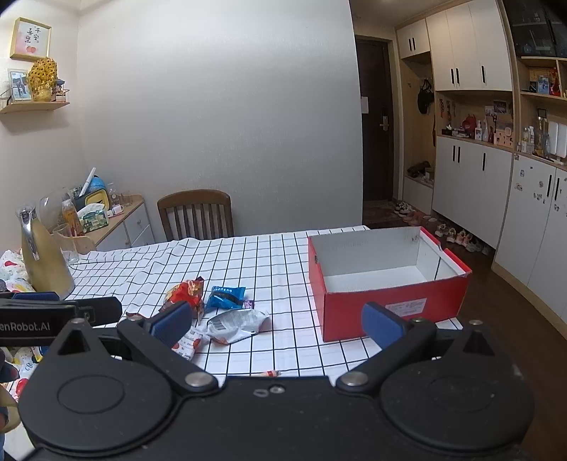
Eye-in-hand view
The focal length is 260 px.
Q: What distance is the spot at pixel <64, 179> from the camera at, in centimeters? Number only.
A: 97.9
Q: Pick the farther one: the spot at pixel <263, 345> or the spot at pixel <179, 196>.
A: spot at pixel <179, 196>
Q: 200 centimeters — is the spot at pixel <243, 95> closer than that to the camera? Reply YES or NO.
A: YES
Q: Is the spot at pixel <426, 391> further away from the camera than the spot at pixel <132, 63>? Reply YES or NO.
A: NO
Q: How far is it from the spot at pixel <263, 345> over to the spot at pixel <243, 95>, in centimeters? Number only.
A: 119.7
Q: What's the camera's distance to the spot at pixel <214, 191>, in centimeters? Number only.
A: 128.4
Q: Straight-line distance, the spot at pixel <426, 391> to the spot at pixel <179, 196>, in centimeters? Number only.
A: 141.9
